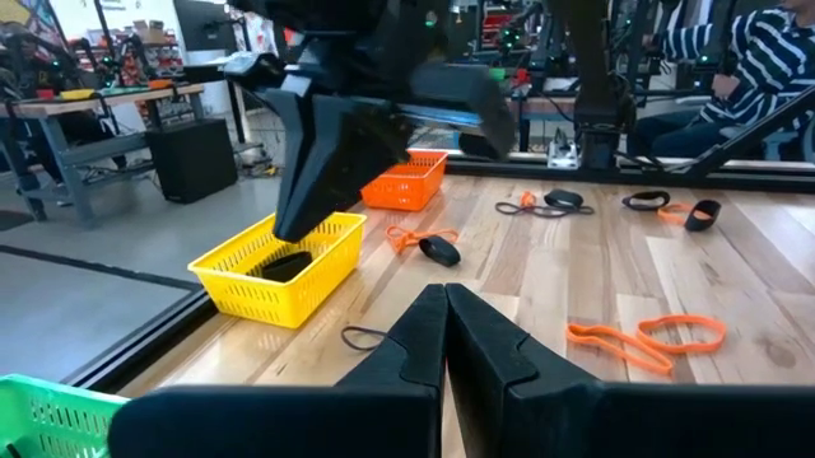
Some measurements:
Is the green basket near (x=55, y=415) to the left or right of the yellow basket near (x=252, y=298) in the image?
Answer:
left
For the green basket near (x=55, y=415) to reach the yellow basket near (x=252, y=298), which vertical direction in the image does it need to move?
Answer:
up
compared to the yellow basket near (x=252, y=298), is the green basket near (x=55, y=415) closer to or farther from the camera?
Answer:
closer
